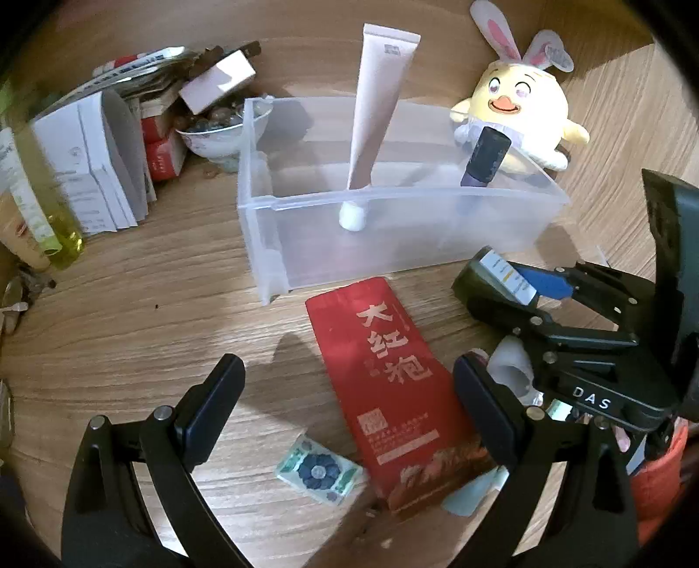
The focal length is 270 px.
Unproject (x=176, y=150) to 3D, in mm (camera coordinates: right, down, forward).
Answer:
(-175, -135, 208)

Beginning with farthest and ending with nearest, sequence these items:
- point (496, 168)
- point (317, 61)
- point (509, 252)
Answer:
point (317, 61) > point (509, 252) > point (496, 168)

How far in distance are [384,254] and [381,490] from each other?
0.130 m

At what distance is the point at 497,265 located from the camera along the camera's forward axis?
152 millimetres

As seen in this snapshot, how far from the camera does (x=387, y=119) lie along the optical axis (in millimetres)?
136

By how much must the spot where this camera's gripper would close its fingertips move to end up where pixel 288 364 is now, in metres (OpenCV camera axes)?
(-0.033, 0.011, 0.012)

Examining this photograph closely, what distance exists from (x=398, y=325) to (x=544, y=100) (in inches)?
13.54

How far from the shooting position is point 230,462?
10.5 cm

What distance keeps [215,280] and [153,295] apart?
50 millimetres

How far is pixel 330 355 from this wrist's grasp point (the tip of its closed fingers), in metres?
0.011

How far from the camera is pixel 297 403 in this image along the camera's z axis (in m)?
0.130

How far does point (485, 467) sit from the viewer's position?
82 mm

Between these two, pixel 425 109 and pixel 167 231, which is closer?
pixel 167 231

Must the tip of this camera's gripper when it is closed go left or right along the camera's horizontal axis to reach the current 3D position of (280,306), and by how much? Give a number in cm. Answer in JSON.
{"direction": "left", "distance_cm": 4.2}

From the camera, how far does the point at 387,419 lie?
0.330ft

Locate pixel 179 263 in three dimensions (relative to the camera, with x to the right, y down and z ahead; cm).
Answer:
(-12.6, -1.5, 17.1)

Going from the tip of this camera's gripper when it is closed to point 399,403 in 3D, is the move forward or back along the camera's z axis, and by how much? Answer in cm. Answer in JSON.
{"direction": "back", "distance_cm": 2.3}

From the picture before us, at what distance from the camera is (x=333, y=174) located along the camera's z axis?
253mm

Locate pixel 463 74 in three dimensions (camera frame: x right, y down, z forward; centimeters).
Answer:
(17.7, -32.2, 29.3)

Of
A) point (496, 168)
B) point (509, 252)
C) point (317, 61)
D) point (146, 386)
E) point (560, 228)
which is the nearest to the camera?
point (146, 386)

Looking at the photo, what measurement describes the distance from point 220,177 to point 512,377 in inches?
11.68

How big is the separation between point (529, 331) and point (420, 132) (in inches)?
9.36

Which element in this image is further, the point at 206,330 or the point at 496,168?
the point at 496,168

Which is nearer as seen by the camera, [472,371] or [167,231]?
[472,371]

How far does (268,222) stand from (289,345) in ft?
0.241

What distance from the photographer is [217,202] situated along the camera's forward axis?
0.700 ft

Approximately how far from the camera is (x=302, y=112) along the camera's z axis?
0.207 meters
